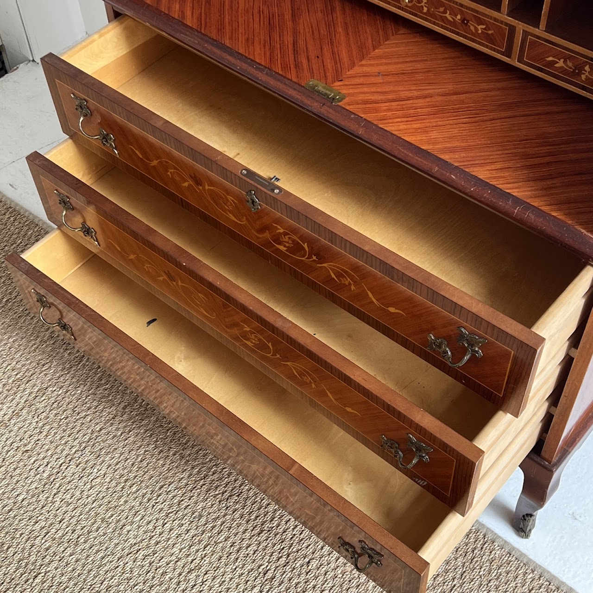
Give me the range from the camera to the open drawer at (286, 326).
Roughly 179 centimetres
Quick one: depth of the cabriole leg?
Roughly 203 centimetres
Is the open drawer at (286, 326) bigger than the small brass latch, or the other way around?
The open drawer
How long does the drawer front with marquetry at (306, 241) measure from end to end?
Roughly 77 centimetres
